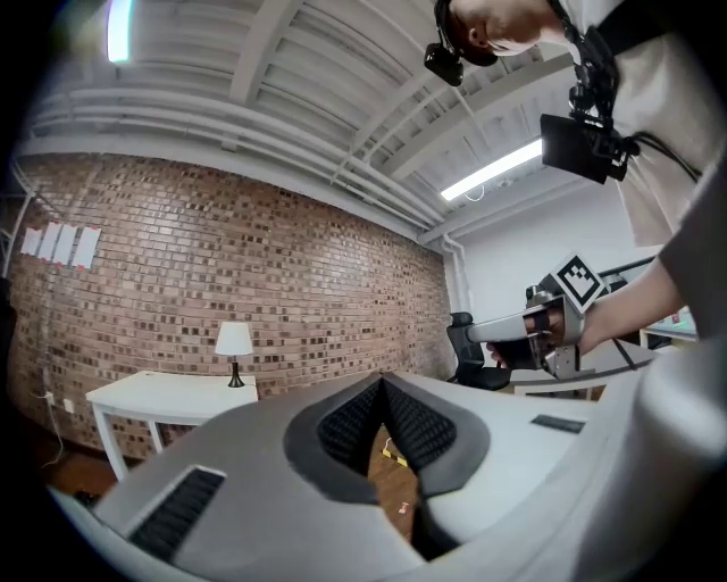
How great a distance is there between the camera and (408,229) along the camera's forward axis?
2498 millimetres

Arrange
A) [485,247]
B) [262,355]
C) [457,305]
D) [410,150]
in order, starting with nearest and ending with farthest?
[262,355], [410,150], [485,247], [457,305]

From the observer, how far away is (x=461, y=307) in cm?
244.2

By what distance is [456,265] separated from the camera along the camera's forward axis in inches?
101.23

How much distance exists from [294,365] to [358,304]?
30.86 inches

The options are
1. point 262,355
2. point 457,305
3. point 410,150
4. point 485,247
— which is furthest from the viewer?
point 457,305

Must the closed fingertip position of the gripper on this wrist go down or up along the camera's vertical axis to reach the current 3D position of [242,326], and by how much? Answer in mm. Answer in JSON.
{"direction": "down", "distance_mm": 159}

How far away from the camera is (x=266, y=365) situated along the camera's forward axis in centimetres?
102.3

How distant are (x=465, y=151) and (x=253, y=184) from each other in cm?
219.0

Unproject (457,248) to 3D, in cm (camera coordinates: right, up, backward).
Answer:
(140.3, 61.8, -254.4)

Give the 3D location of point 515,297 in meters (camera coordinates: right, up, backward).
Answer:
(2.067, -0.149, -2.007)

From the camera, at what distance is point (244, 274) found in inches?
41.39

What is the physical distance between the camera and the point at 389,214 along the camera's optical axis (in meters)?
2.257

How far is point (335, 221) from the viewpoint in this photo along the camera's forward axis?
1.658 metres

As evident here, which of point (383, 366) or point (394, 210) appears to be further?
point (394, 210)

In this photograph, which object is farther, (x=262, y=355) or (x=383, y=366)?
(x=383, y=366)

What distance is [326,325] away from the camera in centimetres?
138.0

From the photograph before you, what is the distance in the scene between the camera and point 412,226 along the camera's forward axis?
260.7 centimetres

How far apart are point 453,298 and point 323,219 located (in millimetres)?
2461

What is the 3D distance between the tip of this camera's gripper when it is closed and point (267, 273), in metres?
1.312

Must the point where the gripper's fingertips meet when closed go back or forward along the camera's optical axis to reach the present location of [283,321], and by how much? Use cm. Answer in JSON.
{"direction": "forward", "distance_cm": 106.1}

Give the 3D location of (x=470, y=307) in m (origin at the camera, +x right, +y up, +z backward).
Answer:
(1.498, -0.307, -2.319)

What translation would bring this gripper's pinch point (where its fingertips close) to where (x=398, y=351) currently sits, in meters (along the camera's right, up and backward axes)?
(0.310, -0.676, -1.724)

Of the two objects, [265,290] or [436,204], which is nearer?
[265,290]

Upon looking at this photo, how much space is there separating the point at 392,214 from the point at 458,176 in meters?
1.029

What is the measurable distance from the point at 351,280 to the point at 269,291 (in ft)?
2.454

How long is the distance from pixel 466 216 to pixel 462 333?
151.9 cm
